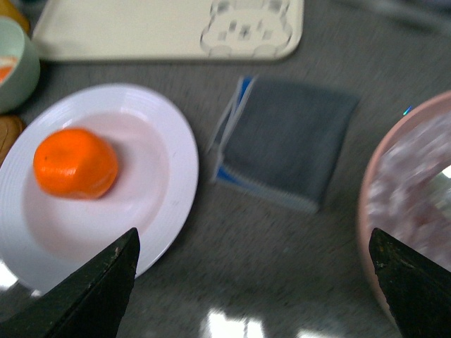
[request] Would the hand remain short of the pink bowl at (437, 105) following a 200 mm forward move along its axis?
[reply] nope
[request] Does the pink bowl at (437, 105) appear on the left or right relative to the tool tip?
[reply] right
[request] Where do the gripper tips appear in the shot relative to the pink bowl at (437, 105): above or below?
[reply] below
